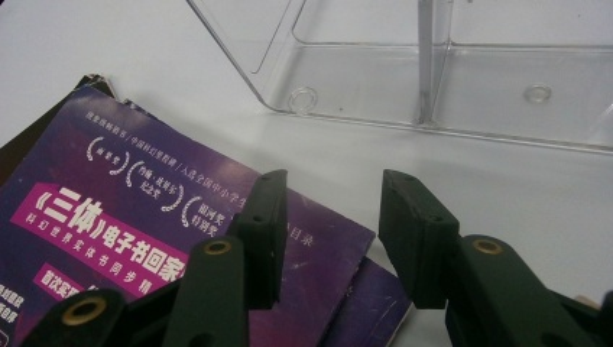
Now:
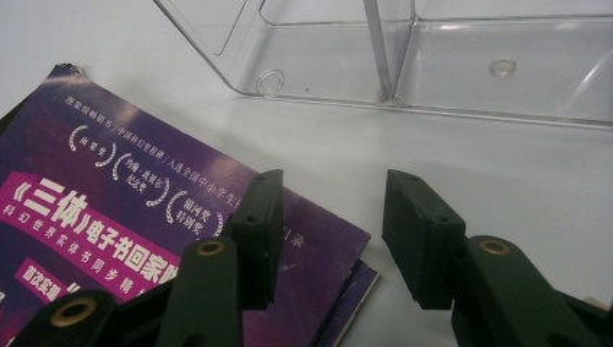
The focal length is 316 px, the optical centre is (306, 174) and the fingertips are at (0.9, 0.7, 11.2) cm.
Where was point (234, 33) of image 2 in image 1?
[271, 51]
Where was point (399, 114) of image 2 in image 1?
[436, 137]
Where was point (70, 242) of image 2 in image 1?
[86, 246]
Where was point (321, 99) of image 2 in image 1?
[356, 118]
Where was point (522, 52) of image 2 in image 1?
[557, 80]
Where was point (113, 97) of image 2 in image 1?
[129, 110]
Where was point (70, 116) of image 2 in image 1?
[89, 129]
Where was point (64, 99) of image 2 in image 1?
[85, 113]
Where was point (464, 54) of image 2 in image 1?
[499, 79]
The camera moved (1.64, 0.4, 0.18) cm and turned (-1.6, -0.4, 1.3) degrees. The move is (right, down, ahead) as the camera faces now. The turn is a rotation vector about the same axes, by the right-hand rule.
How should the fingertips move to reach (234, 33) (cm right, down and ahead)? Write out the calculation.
Match in image 1: (271, 51)
Lens distortion: small
Corrected for the turn = (271, 51) rotated by (1.6, 0.4, -1.3) degrees = (270, 42)
Parallax in x = 270 - 234 = 36 px
Pixels from centre = 270 - 306 = -36 px
Depth = (focal length * move right - pixels from centre * move ahead) / parallax = (316 * 1.64 - (-36) * 0.18) / 36 = (518.24 - (-6.48)) / 36 = 524.72 / 36 = 14.6 cm
Right of the camera = (x - centre x) * depth / focal length = (234 - 306) * 14.6 / 316 = -3.3 cm
Down from the camera = (y - centre y) * depth / focal length = (33 - 174) * 14.6 / 316 = -6.5 cm
Offset = (right, down, depth) - fingertips = (-3.3, -6.5, 14.6) - (0.9, 0.7, 11.2) = (-4.2, -7.2, 3.4) cm
Would the fingertips close on that exact spot? no
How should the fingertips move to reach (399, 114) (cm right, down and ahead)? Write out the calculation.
Match in image 1: (436, 137)
Lens distortion: small
Corrected for the turn = (436, 137) rotated by (1.6, 0.4, -1.3) degrees = (438, 125)
Parallax in x = 438 - 399 = 39 px
Pixels from centre = 438 - 306 = 132 px
Depth = (focal length * move right - pixels from centre * move ahead) / parallax = (316 * 1.64 - 132 * 0.18) / 39 = (518.24 - 23.76) / 39 = 494.48 / 39 = 12.7 cm
Right of the camera = (x - centre x) * depth / focal length = (399 - 306) * 12.7 / 316 = 3.7 cm
Down from the camera = (y - centre y) * depth / focal length = (114 - 174) * 12.7 / 316 = -2.4 cm
Offset = (right, down, depth) - fingertips = (3.7, -2.4, 12.7) - (0.9, 0.7, 11.2) = (2.8, -3.1, 1.5) cm
Would the fingertips close on that exact spot? no
